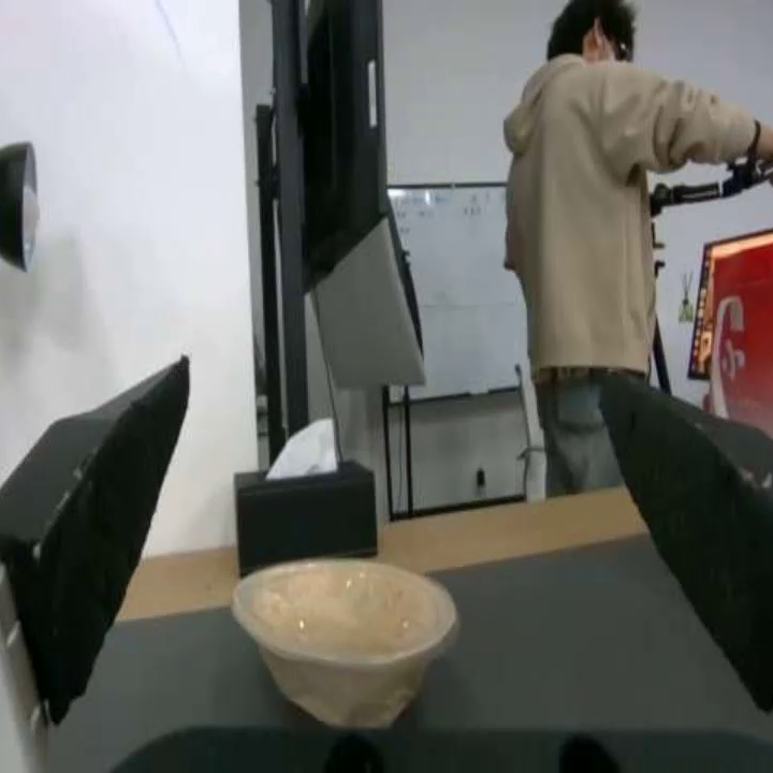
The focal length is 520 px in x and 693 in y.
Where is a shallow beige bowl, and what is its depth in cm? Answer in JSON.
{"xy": [347, 631], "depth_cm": 48.5}
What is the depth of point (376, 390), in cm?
291.9
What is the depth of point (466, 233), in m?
2.94
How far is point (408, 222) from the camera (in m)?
2.87
